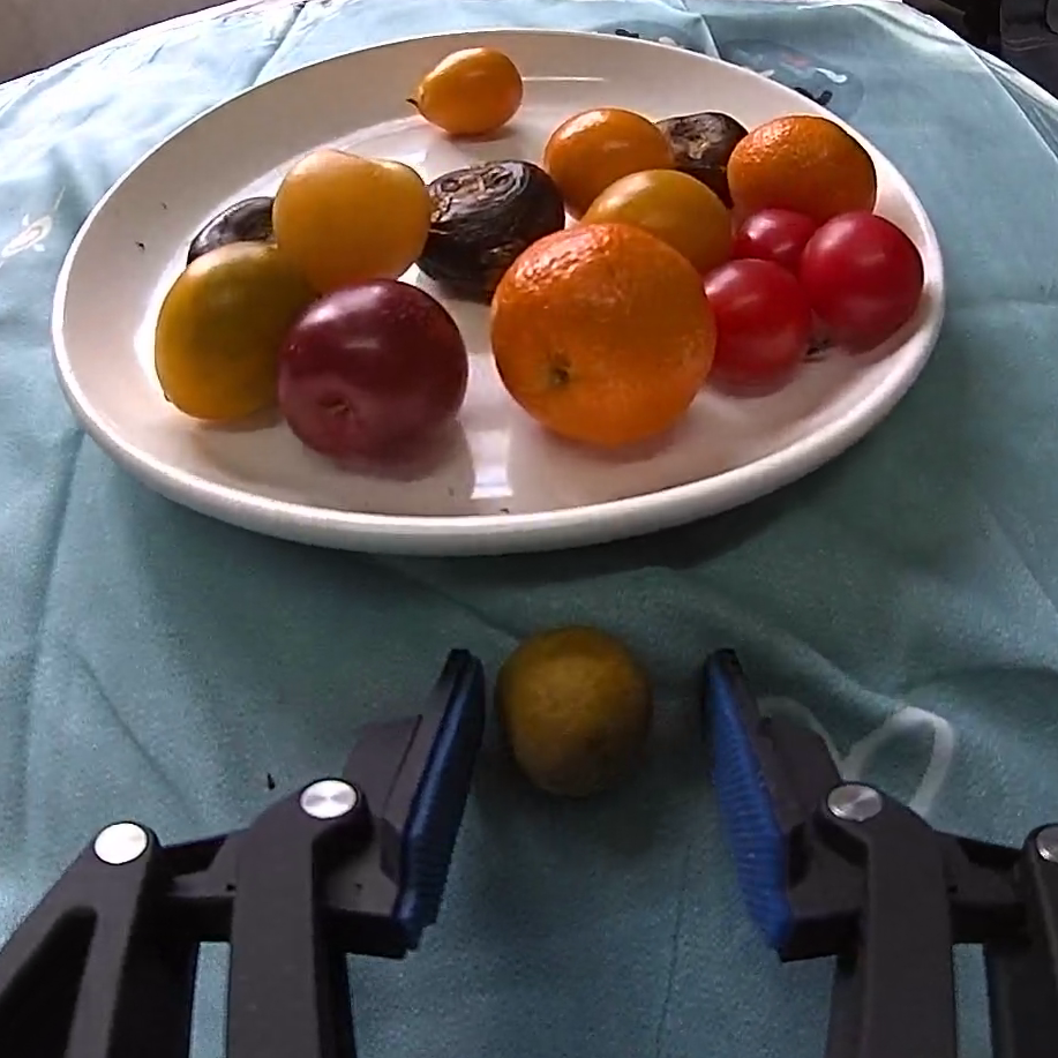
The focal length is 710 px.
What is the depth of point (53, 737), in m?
0.110
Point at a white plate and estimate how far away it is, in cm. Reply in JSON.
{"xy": [472, 531], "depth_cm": 10.8}
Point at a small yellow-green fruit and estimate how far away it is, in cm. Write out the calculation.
Pixel: (572, 708)
Edge pixels: (505, 734), (651, 684)
Size in pixels = √((651 − 505)² + (734 − 684)²) = 154 px
Actual size ≈ 2.5 cm
Depth = focal length × actual size / size in pixels = 710 × 2.5 / 154 = 11.5 cm
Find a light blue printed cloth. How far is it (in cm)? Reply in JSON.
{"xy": [10, 677], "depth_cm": 11.5}
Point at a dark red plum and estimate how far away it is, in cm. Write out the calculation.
Pixel: (373, 368)
Edge pixels: (372, 282), (372, 466)
Size in pixels = 466 − 282 = 184 px
Actual size ≈ 3.6 cm
Depth = focal length × actual size / size in pixels = 710 × 3.6 / 184 = 13.9 cm
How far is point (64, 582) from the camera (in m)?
0.132
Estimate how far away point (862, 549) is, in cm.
14.0
